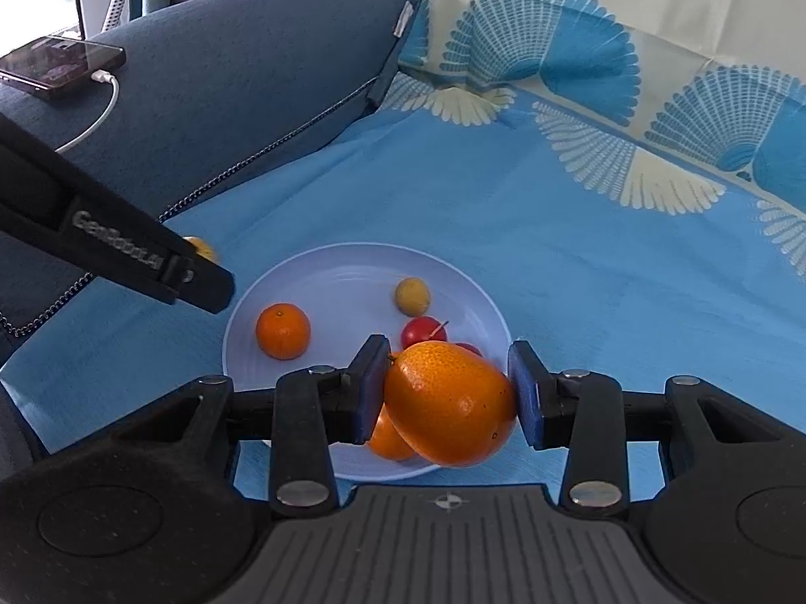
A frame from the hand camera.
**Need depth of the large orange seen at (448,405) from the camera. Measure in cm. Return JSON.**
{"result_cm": 11.4}

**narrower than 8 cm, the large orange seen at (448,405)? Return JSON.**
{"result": true}

